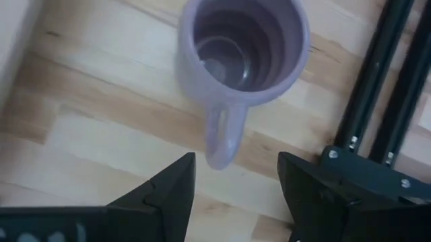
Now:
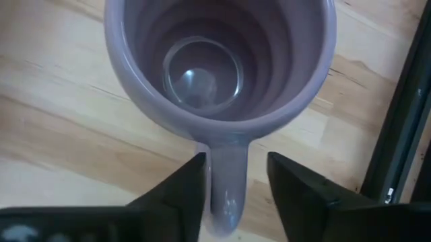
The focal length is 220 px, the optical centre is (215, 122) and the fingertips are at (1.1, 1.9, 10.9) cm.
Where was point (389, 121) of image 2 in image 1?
[356, 87]
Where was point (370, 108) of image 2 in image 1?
[342, 78]
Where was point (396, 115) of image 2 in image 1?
[360, 83]
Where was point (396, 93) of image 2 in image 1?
[363, 67]
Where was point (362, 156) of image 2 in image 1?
[335, 114]
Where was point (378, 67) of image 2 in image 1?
[349, 46]
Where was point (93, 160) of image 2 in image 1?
[136, 115]
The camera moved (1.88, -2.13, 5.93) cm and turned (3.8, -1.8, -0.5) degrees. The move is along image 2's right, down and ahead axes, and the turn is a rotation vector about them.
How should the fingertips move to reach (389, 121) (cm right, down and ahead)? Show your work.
In image 1: (356, 87)
Lens distortion: small
With the camera's turn undone = (356, 87) rotated by (-3.8, 1.8, 0.5) degrees = (365, 103)
Shift in x = 365 - 389 = -24 px
Pixels from centre = 365 - 215 = 150 px
Depth = (focal length · move right - pixels from centre · move ahead) / shift = (220 · 1.88 - 150 · 5.93) / (-24) = (413.6 - 889.5) / (-24) = -475.9 / (-24) = 19.8 cm
Right of the camera ≈ 15.9 cm
Down from the camera ≈ -0.1 cm
Offset = (right, down, depth) - fingertips = (15.9, -0.1, 19.8) - (1.1, 1.9, 10.9) = (14.8, -2.0, 8.9) cm
Between the fingers? no
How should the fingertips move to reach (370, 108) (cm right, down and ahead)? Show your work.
In image 1: (342, 78)
Lens distortion: small
With the camera's turn undone = (342, 78) rotated by (-3.8, 1.8, 0.5) degrees = (350, 93)
Shift in x = 350 - 370 = -20 px
Pixels from centre = 350 - 215 = 135 px
Depth = (focal length · move right - pixels from centre · move ahead) / shift = (220 · 1.88 - 135 · 5.93) / (-20) = (413.6 - 800.55) / (-20) = -386.95 / (-20) = 19.3 cm
Right of the camera = (x - centre x) · depth / focal length = (370 - 215) · 19.3 / 220 = 13.6 cm
Down from the camera = (y - centre y) · depth / focal length = (108 - 122) · 19.3 / 220 = -1.2 cm
Offset = (right, down, depth) - fingertips = (13.6, -1.2, 19.3) - (1.1, 1.9, 10.9) = (12.5, -3.1, 8.4) cm
Between the fingers? no
